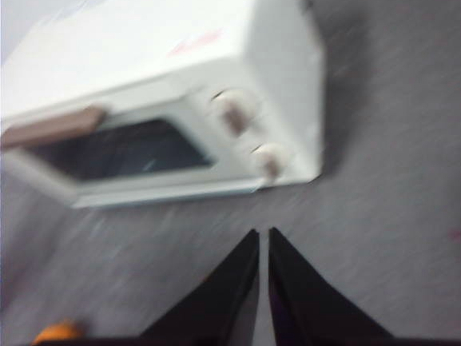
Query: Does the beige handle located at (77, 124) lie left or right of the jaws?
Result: left
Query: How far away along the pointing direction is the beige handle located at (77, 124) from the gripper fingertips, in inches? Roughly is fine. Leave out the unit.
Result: 8
